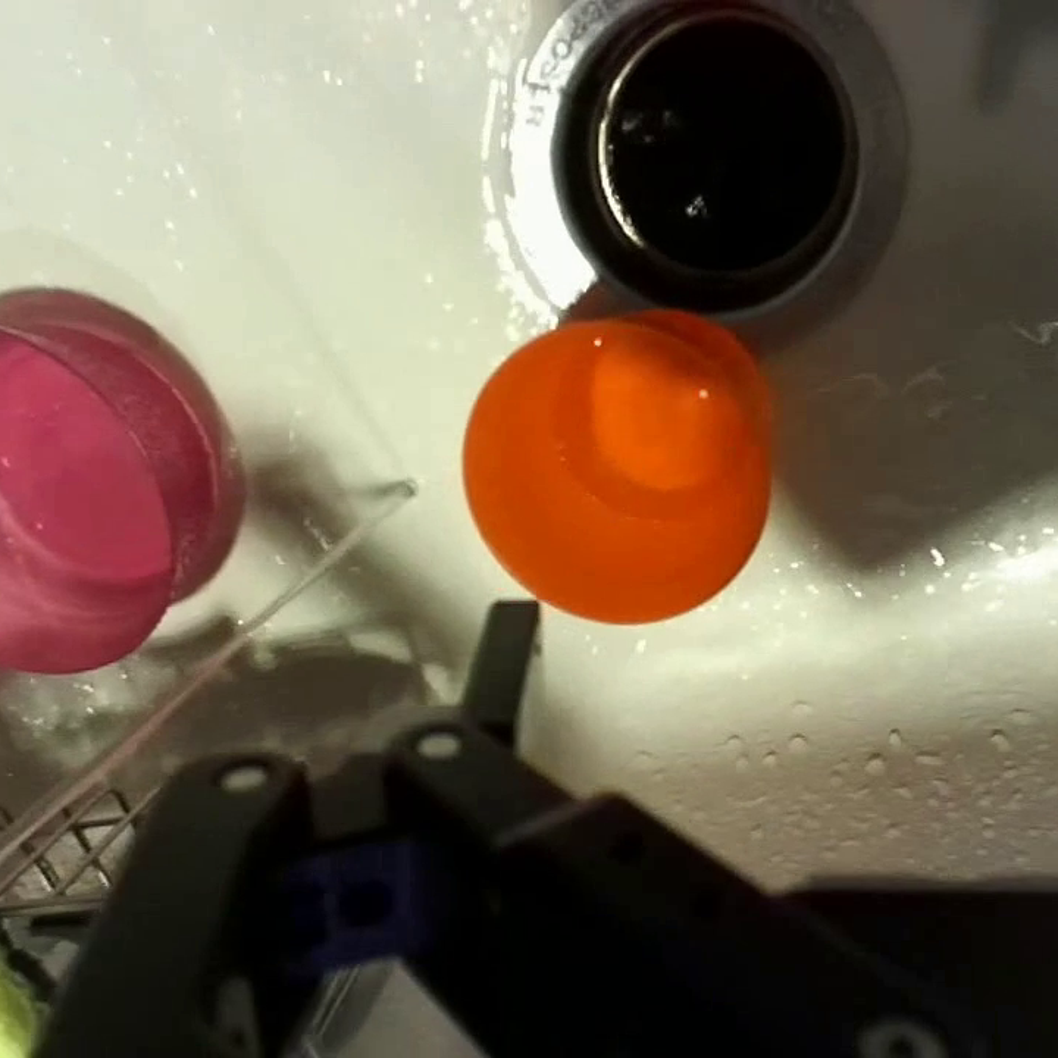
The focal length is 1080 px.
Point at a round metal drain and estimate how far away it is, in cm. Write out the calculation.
Pixel: (700, 188)
Opposite edges: (507, 169), (905, 169)
Size in pixels = 905 − 507 = 398 px
Real size ≈ 11.5 cm
Depth = focal length × real size / size in pixels = 1080 × 11.5 / 398 = 31.2 cm
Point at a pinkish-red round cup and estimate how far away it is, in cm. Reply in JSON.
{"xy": [34, 465], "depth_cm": 38.9}
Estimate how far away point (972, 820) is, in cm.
32.8
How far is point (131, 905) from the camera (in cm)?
9.1
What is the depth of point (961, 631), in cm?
33.1
